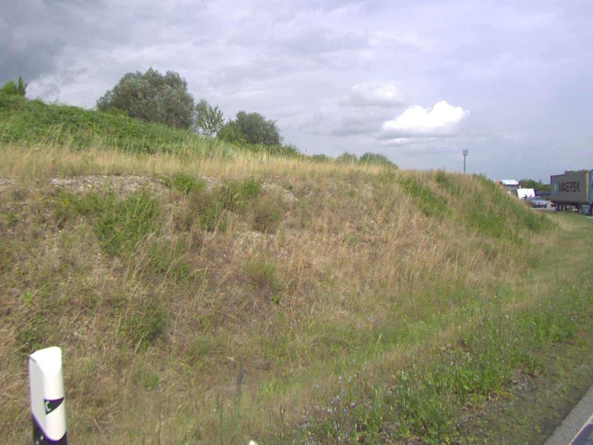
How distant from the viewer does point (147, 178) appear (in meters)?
8.02

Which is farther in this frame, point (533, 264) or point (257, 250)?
point (533, 264)

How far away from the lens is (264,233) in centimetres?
814

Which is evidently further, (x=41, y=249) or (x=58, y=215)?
(x=58, y=215)

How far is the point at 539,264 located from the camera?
1320 centimetres

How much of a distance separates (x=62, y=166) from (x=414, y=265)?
7.31 m

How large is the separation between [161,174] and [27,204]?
8.70 feet

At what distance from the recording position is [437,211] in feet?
47.8

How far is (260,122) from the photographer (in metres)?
73.4

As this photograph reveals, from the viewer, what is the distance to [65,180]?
6.86 m

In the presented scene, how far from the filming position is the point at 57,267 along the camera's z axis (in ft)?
17.0

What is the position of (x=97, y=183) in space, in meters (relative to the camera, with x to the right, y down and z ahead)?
(-3.23, -0.60, 6.92)

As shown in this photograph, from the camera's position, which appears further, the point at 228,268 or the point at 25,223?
the point at 228,268

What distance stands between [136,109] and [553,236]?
5530 centimetres

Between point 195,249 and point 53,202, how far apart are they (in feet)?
7.04

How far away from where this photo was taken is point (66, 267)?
5.29 metres

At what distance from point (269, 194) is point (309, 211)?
1480 millimetres

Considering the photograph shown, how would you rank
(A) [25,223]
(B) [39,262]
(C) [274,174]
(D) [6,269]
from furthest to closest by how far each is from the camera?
(C) [274,174] > (A) [25,223] > (B) [39,262] > (D) [6,269]

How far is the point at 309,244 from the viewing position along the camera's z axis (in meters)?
8.68

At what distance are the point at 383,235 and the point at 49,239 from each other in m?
7.46

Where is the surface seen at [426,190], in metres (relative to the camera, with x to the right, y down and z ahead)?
(4.90, -1.21, 17.63)

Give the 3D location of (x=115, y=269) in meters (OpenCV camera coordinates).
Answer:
(-2.32, 0.59, 5.53)

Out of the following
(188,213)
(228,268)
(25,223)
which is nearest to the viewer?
(25,223)
